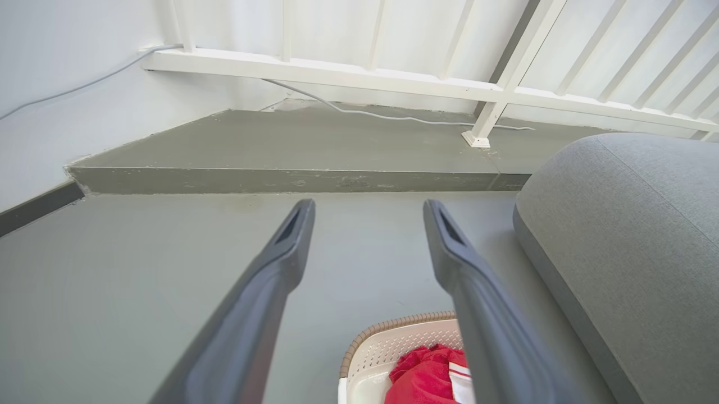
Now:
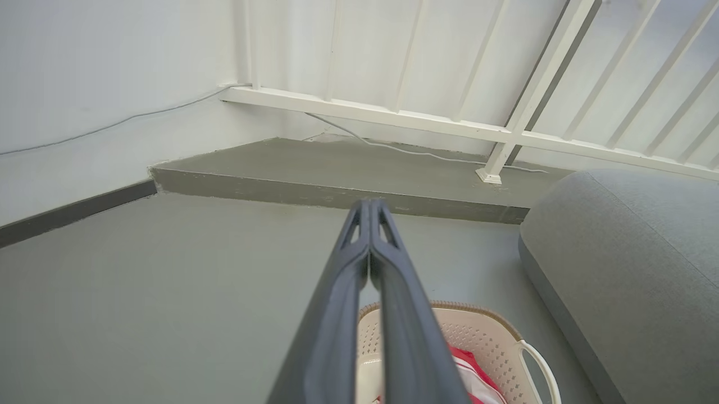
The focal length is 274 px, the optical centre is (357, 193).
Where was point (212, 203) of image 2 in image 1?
[157, 203]
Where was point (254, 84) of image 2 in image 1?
[186, 45]
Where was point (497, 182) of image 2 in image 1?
[486, 145]
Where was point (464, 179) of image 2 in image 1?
[450, 145]
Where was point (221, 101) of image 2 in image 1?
[145, 70]
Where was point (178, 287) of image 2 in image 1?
[124, 320]
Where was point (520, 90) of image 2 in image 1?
[509, 37]
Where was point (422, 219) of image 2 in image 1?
[408, 196]
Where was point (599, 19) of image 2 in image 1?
out of view
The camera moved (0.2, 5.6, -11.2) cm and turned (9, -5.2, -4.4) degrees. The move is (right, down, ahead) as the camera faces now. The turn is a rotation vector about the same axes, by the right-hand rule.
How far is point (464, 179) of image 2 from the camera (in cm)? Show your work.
Match in image 1: (450, 145)
Lens distortion: small
With the camera's turn undone = (450, 145) rotated by (-9, 5.2, 4.4) degrees = (479, 196)
Parallax in y = 196 - 179 = 17 px
Pixels from centre = 196 - 193 = 3 px
Depth = (focal length * move down - pixels from centre * move ahead) / parallax = (274 * 5.6 - 3 * (-11.2)) / 17 = (1534.4 - (-33.6)) / 17 = 1568 / 17 = 92.2 cm
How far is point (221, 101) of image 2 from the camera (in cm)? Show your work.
Match in image 1: (145, 70)
Lens distortion: too large to triangulate
Depth ≈ 71.9 cm
